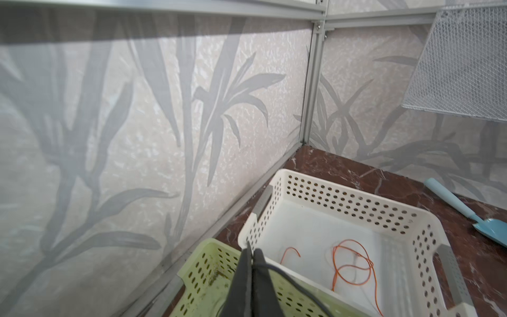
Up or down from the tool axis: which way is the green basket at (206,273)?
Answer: Down.
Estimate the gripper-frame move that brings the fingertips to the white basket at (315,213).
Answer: 15.1 cm to the right, 21.3 cm down, 26.0 cm forward.
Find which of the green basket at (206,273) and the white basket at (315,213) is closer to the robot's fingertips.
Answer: The green basket.
